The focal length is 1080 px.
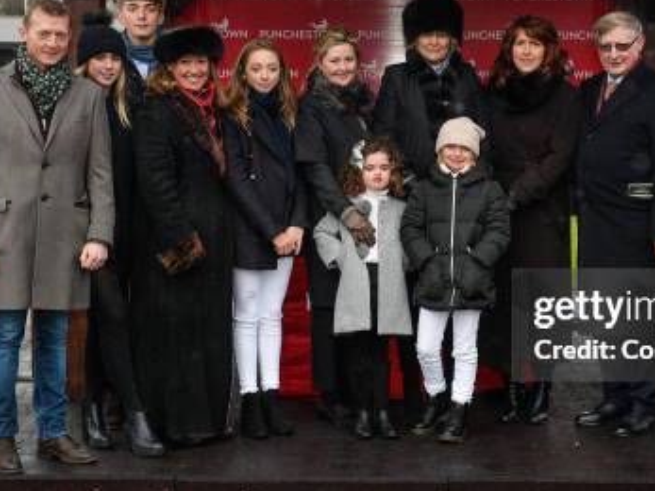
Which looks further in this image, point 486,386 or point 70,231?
point 486,386

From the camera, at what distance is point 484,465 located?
4.97m

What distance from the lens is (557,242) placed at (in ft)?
18.4

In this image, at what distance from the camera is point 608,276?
5.49m

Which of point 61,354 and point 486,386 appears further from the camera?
point 486,386

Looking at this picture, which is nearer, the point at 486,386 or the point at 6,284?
the point at 6,284

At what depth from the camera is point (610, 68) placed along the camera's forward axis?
210 inches

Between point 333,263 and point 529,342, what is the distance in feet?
3.88

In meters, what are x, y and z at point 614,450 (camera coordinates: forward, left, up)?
(5.21, -1.39, -1.00)

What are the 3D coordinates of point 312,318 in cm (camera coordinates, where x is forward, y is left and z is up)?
(561, 8, -37)

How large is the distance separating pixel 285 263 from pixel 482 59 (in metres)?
2.90

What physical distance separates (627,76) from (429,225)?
1.26 meters

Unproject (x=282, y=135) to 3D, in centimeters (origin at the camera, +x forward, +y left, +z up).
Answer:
(537, 22, 55)

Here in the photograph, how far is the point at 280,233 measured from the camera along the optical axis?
5267mm

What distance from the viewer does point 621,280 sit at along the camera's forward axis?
5.47 meters

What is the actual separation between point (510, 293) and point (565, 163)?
0.76 m

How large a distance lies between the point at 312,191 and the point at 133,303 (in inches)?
40.8

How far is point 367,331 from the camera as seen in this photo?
5.44 metres

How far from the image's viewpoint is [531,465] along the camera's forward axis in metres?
4.96

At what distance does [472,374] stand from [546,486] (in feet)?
2.57

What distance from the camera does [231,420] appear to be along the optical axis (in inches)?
234
